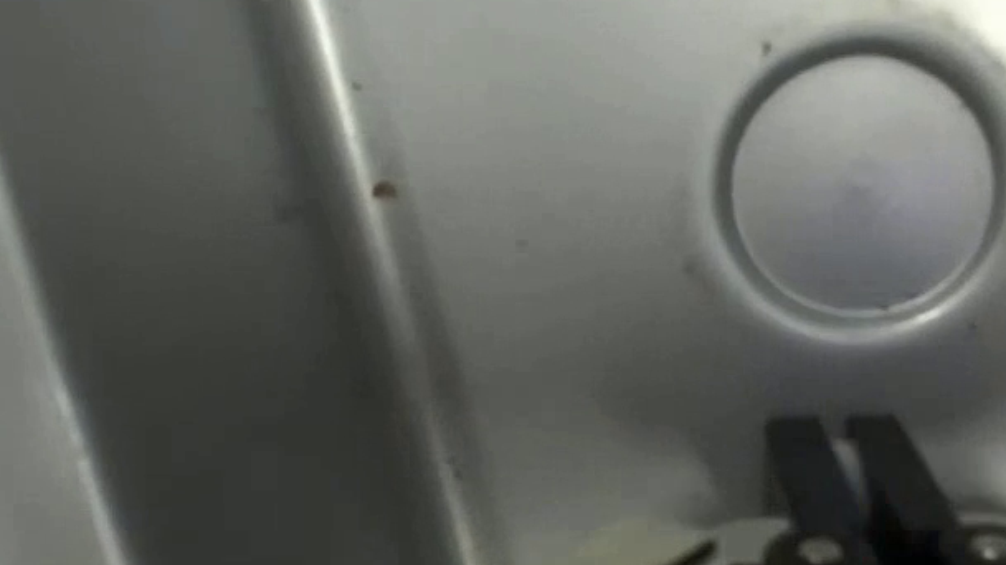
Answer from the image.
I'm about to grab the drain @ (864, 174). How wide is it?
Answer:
To grasp the drain @ (864, 174), the gripper must open about 3.8 centimeters.
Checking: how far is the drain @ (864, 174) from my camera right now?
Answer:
In this image, the depth of the drain @ (864, 174) is roughly 17.4 centimeters.
